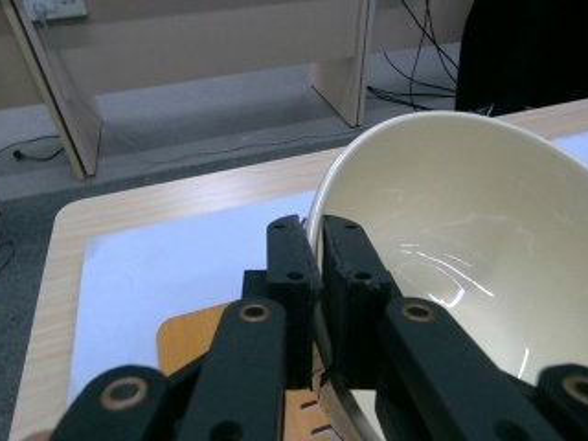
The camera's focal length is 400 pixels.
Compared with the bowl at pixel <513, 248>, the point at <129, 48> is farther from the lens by 120.8 cm.
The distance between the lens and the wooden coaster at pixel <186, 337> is 26.4 cm.
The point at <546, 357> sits 14.1 cm from the camera.
